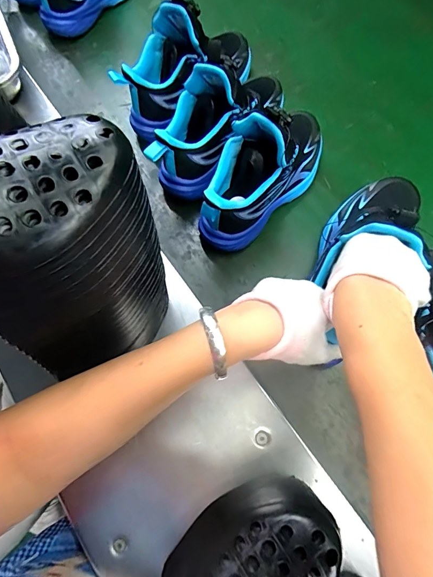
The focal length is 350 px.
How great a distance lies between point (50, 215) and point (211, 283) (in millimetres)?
285

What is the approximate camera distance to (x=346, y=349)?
0.795ft

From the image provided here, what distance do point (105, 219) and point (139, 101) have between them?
0.320m

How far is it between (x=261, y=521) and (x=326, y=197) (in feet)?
1.308

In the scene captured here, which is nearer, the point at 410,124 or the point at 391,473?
the point at 391,473

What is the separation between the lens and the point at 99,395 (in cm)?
26.5

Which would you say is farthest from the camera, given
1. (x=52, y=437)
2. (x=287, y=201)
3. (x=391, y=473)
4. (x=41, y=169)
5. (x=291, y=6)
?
(x=291, y=6)

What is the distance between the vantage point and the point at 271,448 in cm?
36.9

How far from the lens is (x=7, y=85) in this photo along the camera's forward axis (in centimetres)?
51.5

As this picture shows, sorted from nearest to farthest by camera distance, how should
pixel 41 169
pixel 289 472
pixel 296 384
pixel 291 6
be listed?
1. pixel 41 169
2. pixel 289 472
3. pixel 296 384
4. pixel 291 6

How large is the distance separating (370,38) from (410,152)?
234 millimetres

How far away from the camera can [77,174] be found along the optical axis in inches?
8.79

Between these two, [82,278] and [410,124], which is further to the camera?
[410,124]

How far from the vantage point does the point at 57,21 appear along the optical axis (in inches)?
23.41

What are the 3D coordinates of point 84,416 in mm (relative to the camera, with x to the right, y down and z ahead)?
(-97, 95, 261)

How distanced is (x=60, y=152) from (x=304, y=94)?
47.2cm

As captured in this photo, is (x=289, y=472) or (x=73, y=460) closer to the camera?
(x=73, y=460)

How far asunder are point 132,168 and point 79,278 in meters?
0.086

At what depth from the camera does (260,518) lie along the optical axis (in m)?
0.284

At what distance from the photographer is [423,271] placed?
11.62 inches

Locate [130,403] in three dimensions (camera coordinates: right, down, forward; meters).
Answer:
(-0.066, 0.089, 0.270)

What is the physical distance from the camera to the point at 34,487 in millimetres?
252

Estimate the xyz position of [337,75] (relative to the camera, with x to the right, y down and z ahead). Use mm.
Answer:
(197, -347, 577)
